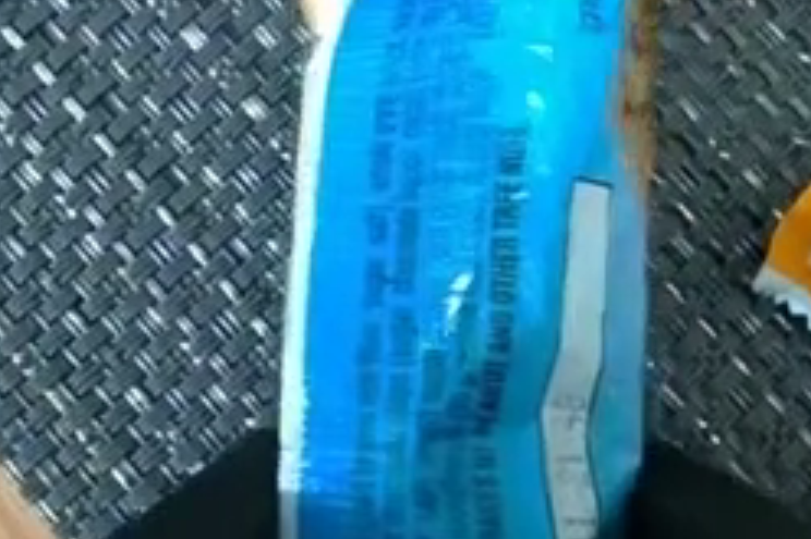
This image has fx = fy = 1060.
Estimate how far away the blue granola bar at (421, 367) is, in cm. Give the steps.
True span ≈ 3.1 cm
Edge pixels: (281, 360), (640, 380)
Apparent span = √((640 - 281)² + (380 - 360)²) = 360 px
Distance from the camera = focal length · true span / apparent span = 1060 · 3.1 / 360 = 9.1 cm
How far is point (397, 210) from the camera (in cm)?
8.8
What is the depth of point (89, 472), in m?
0.116
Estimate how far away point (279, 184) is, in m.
0.119
